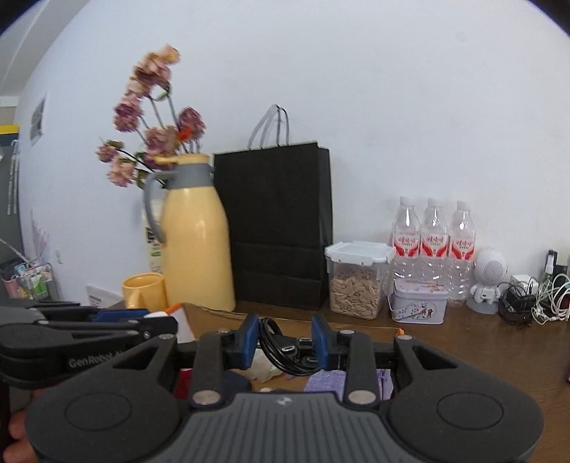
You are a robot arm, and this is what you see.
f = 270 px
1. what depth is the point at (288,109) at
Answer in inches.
21.8
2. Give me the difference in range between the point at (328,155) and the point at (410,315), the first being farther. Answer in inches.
3.1
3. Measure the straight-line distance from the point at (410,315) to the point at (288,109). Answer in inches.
20.3
